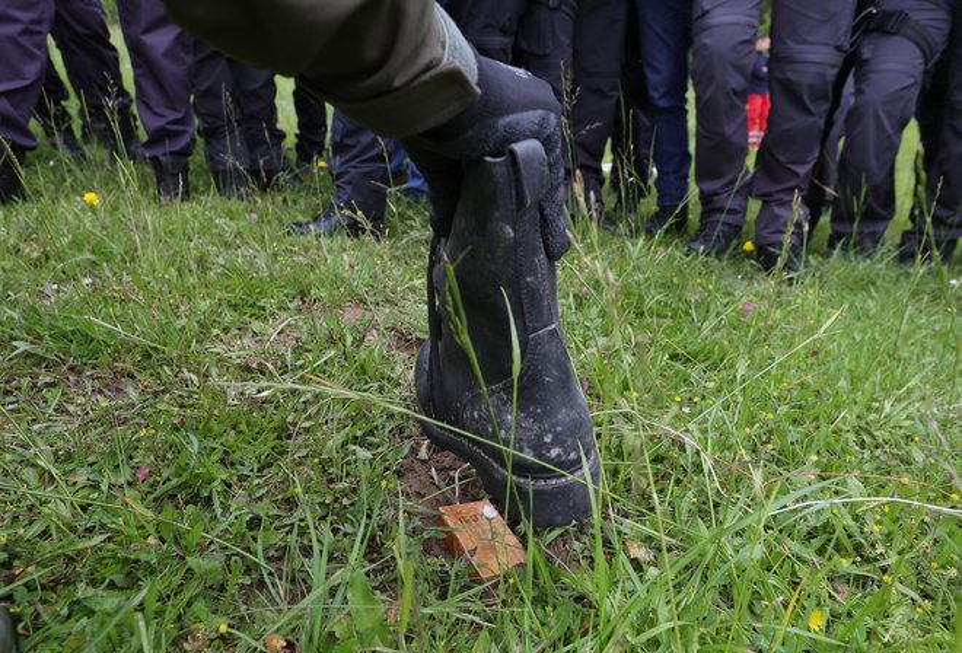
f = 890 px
Question: Depth of pixel 16,362 from the viewer in centimeters? A rough figure will do.
Answer: 66 cm

Question: From where this photo was taken, how far away is pixel 334,88 in centimeters? A rough figure will do.
Answer: 44 cm

Question: How far from the camera would you say the black glove located at 493,137 is in centimeters? A rough figure will do.
Answer: 49 cm

Question: The boot sole located at 525,489 — depth in centimeters? A rough figure will do.
Answer: 54 cm

